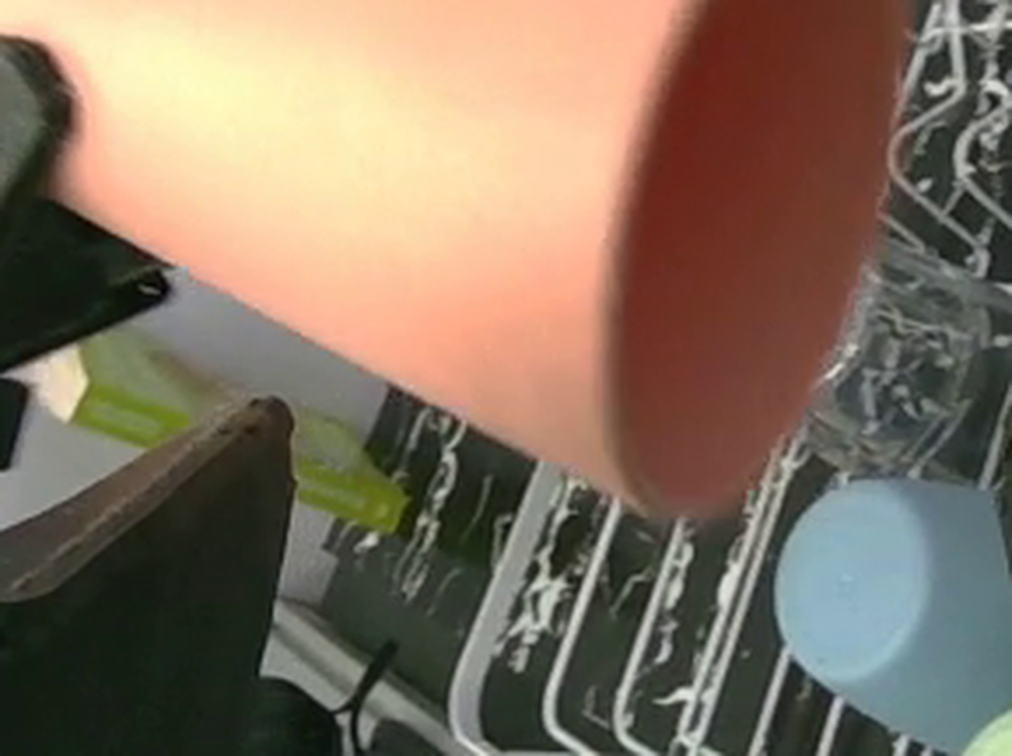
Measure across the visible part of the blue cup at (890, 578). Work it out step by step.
Physical span: about 6.8 cm
Edges: (868, 482), (929, 745)
Span in the image = sqrt((929 - 868)^2 + (745 - 482)^2) = 270 px
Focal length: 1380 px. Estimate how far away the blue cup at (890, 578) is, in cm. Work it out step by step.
Distance from the camera = focal length * physical span / span in the image = 1380 * 6.8 / 270 = 34.8 cm
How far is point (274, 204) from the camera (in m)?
0.164
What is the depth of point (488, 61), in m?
0.146
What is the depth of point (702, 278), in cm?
17.8
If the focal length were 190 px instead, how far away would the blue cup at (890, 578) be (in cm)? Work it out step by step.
Distance from the camera = focal length * physical span / span in the image = 190 * 6.8 / 270 = 4.8 cm
